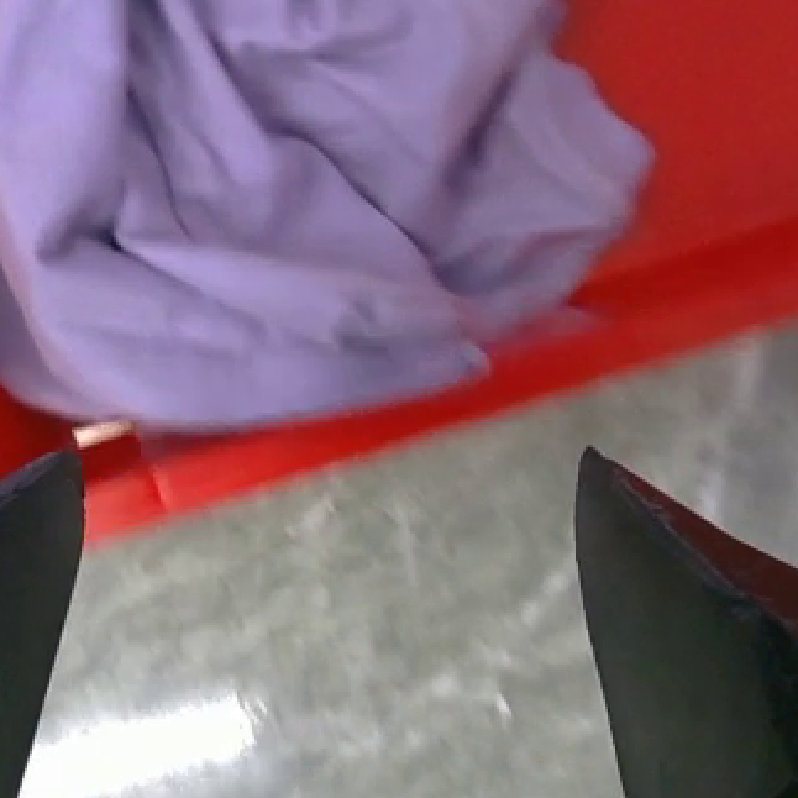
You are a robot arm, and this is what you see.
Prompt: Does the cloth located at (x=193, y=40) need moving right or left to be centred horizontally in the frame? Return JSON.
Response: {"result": "right"}

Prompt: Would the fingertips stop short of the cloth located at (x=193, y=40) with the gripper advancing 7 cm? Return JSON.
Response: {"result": true}

